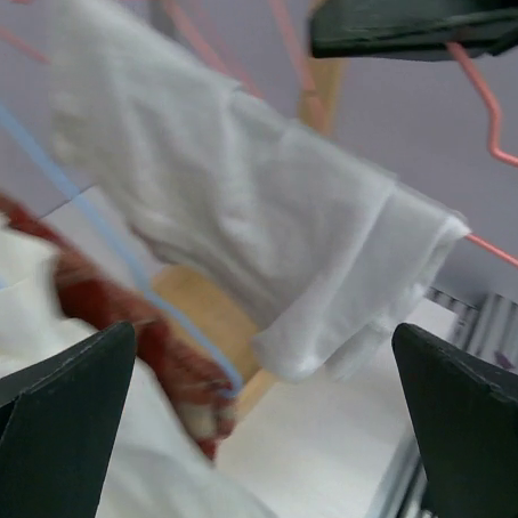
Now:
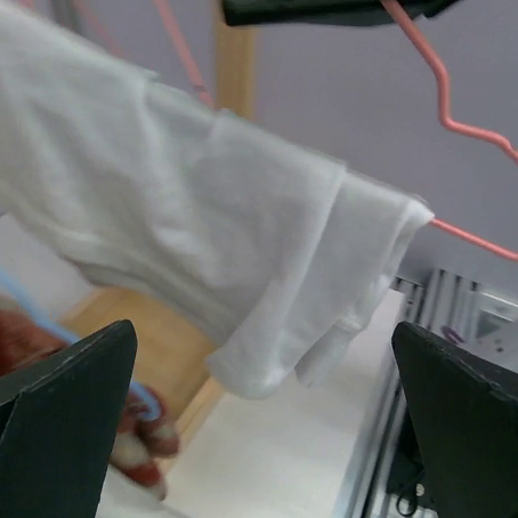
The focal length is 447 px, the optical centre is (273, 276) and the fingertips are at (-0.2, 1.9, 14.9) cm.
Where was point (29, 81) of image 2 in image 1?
[133, 82]
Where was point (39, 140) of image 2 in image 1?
[135, 131]
